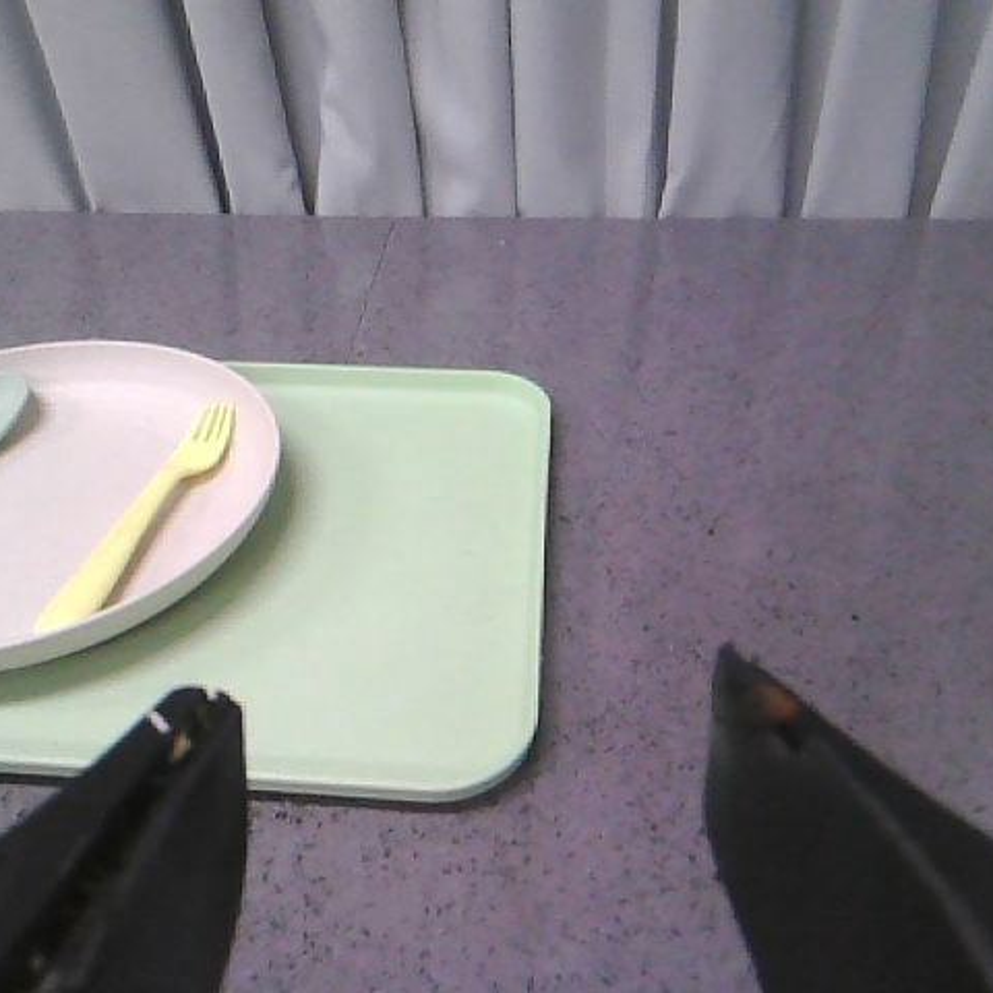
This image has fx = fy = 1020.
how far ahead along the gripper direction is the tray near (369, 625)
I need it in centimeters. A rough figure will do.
The approach-axis offset between the TCP and the tray near (369, 625) is 26 cm.

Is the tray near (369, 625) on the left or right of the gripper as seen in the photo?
In this image, the tray near (369, 625) sits on the gripper's left.

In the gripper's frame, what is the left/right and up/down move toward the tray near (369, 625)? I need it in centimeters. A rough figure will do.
In the gripper's own frame, pointing the fingers straight at the tray near (369, 625) calls for a shift of 4 cm left and 13 cm down.

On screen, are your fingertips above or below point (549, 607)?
In the image, the fingertips are below point (549, 607).

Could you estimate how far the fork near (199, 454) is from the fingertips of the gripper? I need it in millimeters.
The fork near (199, 454) sits 393 mm from the gripper's fingertips.

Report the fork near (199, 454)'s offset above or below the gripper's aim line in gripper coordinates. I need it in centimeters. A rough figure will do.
For the arm to point straight at the fork near (199, 454), its up/down shift in the end effector's frame is 9 cm down.

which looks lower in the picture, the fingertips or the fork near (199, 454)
The fingertips are lower in the picture.

